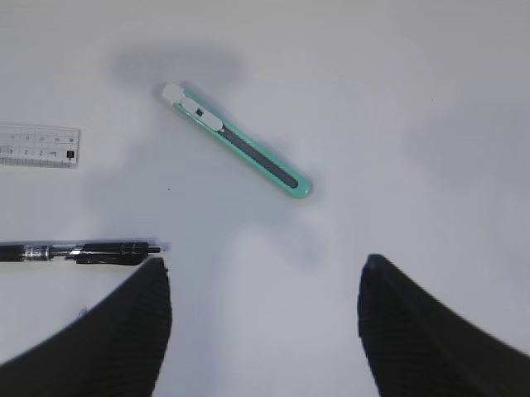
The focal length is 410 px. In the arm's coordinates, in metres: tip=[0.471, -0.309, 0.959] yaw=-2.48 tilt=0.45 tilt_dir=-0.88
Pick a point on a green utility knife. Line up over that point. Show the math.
Green utility knife: pixel (183, 99)
Where the gripper would land: (261, 224)
Offset right in the picture: about -0.055 m
Offset up in the picture: about 0.089 m
Picture right, in the arm's axes = (cos(yaw), sin(yaw)) = (cos(-2.48), sin(-2.48)) = (-0.789, -0.614)
Picture up, in the arm's axes = (-sin(yaw), cos(yaw)) = (0.614, -0.789)
Move = offset right * picture right + offset up * picture up = -0.055 * (-0.789, -0.614) + 0.089 * (0.614, -0.789) = (0.098, -0.036) m
New position = tip + move = (0.471, -0.309) + (0.098, -0.036) = (0.569, -0.345) m
Distance to move = sqrt(0.098^2 + (-0.036)^2) = 0.104 m
Lined up before the move (within 0.02 m)? 0.104 >= 0.02, so no
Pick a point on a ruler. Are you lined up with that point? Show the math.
Ruler: pixel (28, 145)
Where the gripper would land: (261, 224)
Offset right in the picture: about -0.168 m
Offset up in the picture: about 0.057 m
Picture right, in the arm's axes = (cos(yaw), sin(yaw)) = (cos(-2.48), sin(-2.48)) = (-0.789, -0.614)
Picture up, in the arm's axes = (-sin(yaw), cos(yaw)) = (0.614, -0.789)
Move = offset right * picture right + offset up * picture up = -0.168 * (-0.789, -0.614) + 0.057 * (0.614, -0.789) = (0.168, 0.058) m
New position = tip + move = (0.471, -0.309) + (0.168, 0.058) = (0.639, -0.251) m
Distance to move = sqrt(0.168^2 + 0.058^2) = 0.178 m
Lined up (within 0.02 m)? 0.178 >= 0.02, so no
